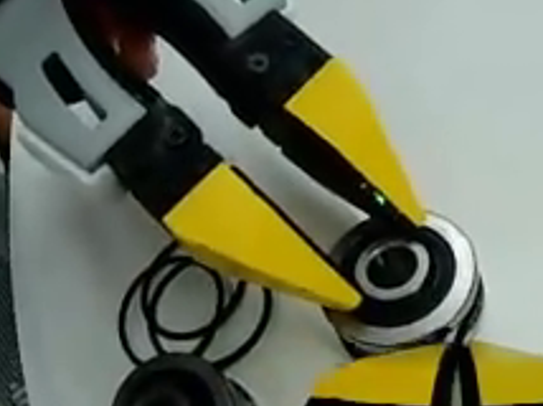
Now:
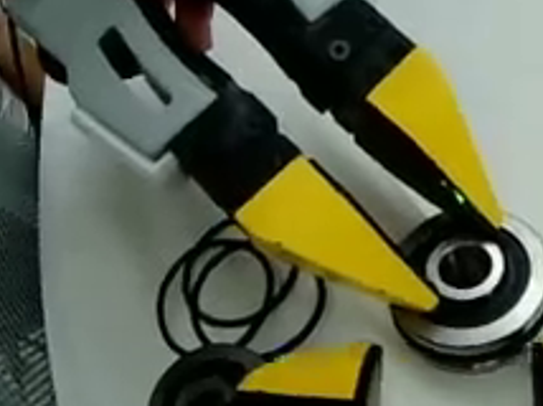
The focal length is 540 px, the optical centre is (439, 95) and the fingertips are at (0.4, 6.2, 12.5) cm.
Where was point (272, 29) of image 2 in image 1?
[198, 48]
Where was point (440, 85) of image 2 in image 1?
[357, 92]
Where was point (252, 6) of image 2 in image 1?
[181, 28]
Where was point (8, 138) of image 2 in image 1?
out of view
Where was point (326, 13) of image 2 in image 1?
[246, 30]
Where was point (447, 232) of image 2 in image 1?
[376, 235]
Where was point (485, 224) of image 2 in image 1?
[408, 224]
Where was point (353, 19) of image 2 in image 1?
[272, 34]
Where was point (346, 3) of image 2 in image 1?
[265, 20]
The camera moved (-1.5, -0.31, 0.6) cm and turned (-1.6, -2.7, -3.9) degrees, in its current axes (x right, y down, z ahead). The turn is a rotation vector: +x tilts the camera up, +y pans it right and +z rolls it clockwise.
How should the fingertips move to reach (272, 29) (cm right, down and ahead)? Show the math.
In image 1: (198, 48)
Lens distortion: too large to triangulate
Depth by eye ≈ 13.4 cm
Right of the camera ≈ -4.3 cm
Down from the camera ≈ -1.7 cm
Offset = (right, down, depth) - fingertips = (-4.3, -1.7, 13.4) - (0.4, 6.2, 12.5) = (-4.7, -7.9, 0.9) cm
Between the fingers? no
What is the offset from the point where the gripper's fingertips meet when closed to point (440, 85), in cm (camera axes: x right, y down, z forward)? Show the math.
In image 1: (357, 92)
Lens distortion: small
With the camera's turn undone = (357, 92) rotated by (1.6, 2.7, 3.9) degrees = (384, 72)
Shift in x = 384 - 440 = -56 px
Pixels from centre = 384 - 439 = -55 px
Depth = (focal length · move right - pixels from centre · move ahead) / shift = (540 · (-1.5) - (-55) · 0.6) / (-56) = (-810 - (-33)) / (-56) = -777 / (-56) = 13.9 cm
Right of the camera = (x - centre x) · depth / focal length = (440 - 439) · 13.9 / 540 = 0.0 cm
Down from the camera = (y - centre y) · depth / focal length = (85 - 95) · 13.9 / 540 = -0.3 cm
Offset = (right, down, depth) - fingertips = (0.0, -0.3, 13.9) - (0.4, 6.2, 12.5) = (-0.4, -6.5, 1.4) cm
Between the fingers? no
